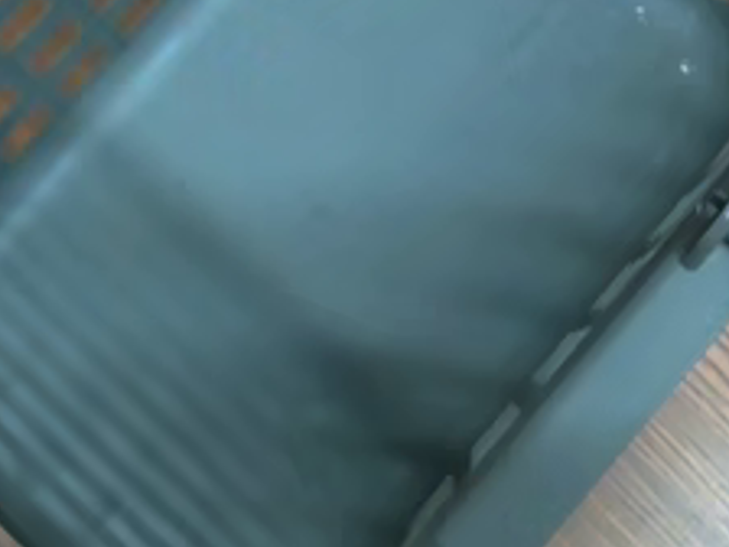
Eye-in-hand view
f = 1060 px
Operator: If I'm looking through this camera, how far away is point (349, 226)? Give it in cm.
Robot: Estimated at 47.1 cm.
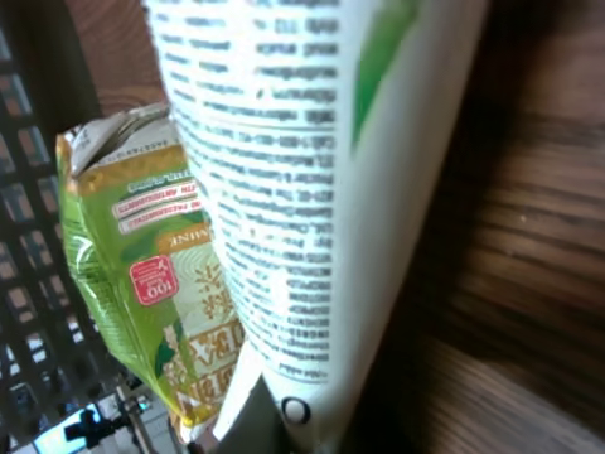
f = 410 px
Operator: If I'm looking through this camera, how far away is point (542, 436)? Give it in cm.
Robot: Estimated at 8.0 cm.
